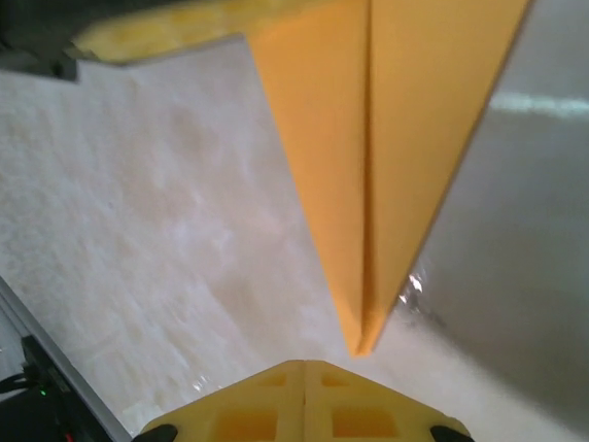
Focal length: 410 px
nearer the camera, the surface at [41, 401] or the surface at [65, 222]	the surface at [65, 222]
the surface at [198, 265] depth (from camera)	6.7 inches
spatial distance the surface at [198, 265] to the surface at [175, 327]	1.8 inches
excess range of the surface at [23, 218] relative to the surface at [317, 224]	9.1 inches
Euclidean the surface at [317, 224]–the surface at [65, 222]	8.8 inches
